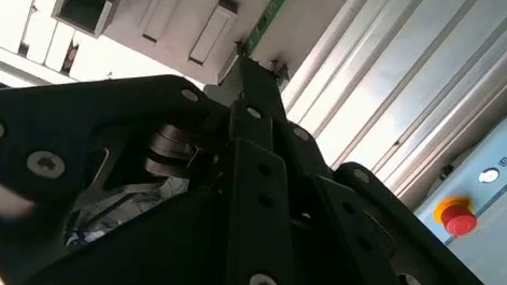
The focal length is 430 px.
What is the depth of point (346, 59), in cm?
37.5
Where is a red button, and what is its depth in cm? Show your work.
Position in the image: (458, 218)
Edges: (446, 208), (470, 232)
Size in the image = sqrt((470 - 446)**2 + (232 - 208)**2) = 34 px
Real size ~ 3.0 cm
Distance = focal length * real size / size in the image = 430 * 3.0 / 34 = 37.9 cm
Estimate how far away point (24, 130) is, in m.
0.08
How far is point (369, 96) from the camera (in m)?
0.39
